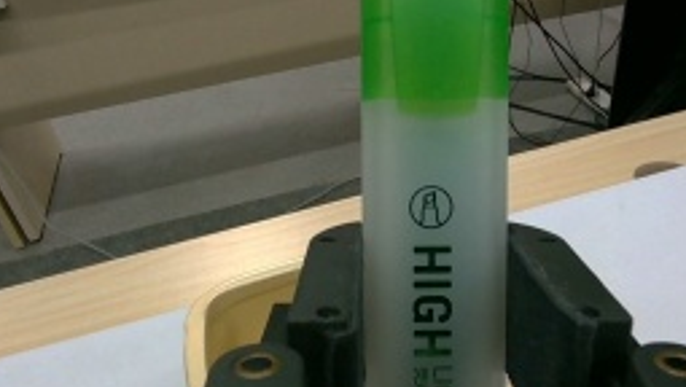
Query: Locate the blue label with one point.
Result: I can't see the blue label here.
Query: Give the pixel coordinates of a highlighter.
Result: (434, 178)
